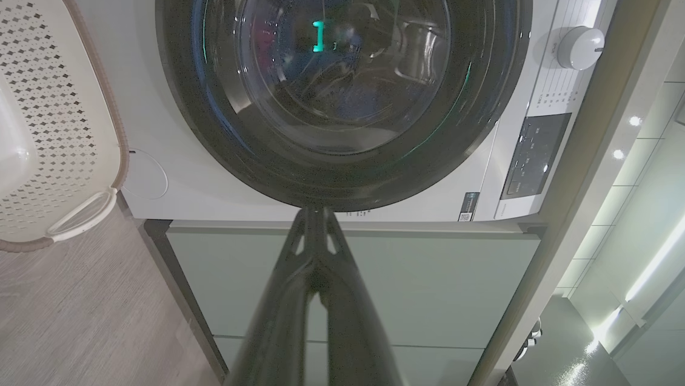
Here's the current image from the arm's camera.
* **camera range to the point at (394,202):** 51 centimeters
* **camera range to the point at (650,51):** 39 centimeters
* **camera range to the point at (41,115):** 39 centimeters
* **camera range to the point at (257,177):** 49 centimeters
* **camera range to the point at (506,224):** 61 centimeters
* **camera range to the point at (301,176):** 49 centimeters
